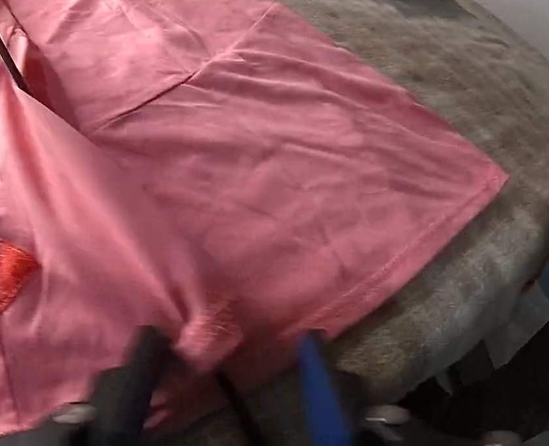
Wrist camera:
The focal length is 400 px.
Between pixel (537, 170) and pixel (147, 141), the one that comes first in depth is pixel (147, 141).
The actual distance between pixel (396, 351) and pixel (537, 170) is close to 212 millimeters.
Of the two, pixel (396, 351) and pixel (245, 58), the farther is pixel (245, 58).
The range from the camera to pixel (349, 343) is 148 millimeters.
